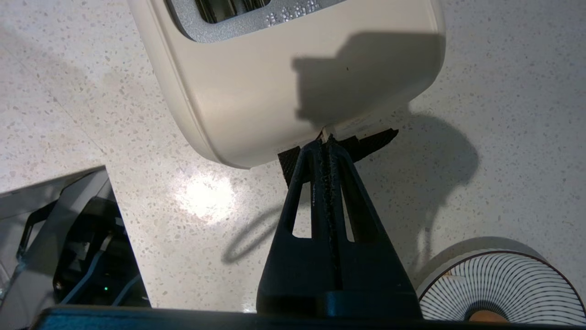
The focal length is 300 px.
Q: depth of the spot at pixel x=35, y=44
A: 26.2 centimetres
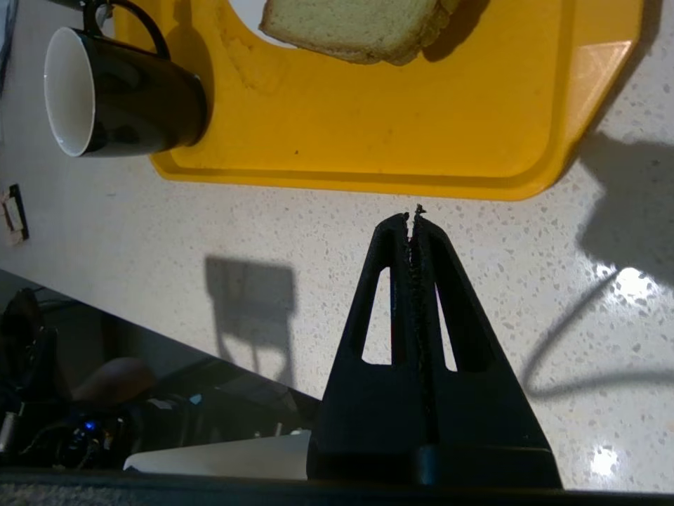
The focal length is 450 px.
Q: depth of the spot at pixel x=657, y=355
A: 20.8 centimetres
